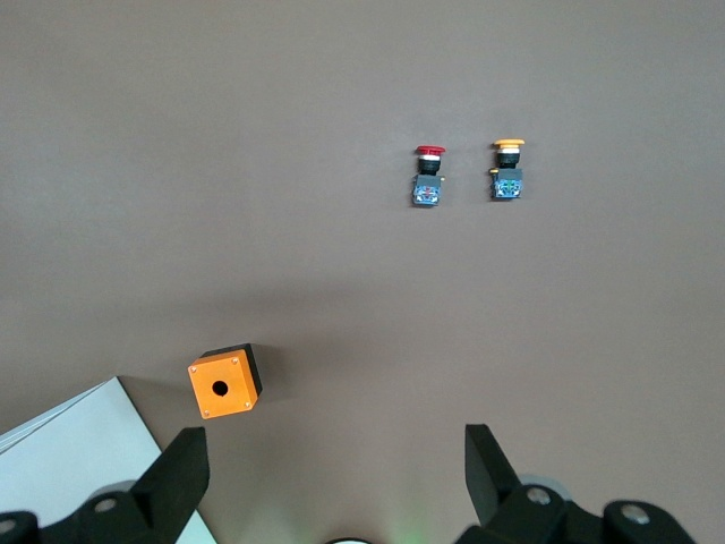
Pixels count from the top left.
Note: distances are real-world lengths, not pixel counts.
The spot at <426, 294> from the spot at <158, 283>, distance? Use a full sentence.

Measured in 3D, the distance from the spot at <426, 294> to the spot at <158, 283> is 38.8 centimetres.

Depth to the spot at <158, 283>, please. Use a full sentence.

The camera is separated from the spot at <158, 283> by 63.1 centimetres.

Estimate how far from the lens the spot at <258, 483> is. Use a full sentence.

Looking through the camera, the spot at <258, 483> is about 67.7 centimetres away.

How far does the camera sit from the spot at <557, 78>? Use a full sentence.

Seen from the camera, the spot at <557, 78> lies at a depth of 58.3 centimetres.

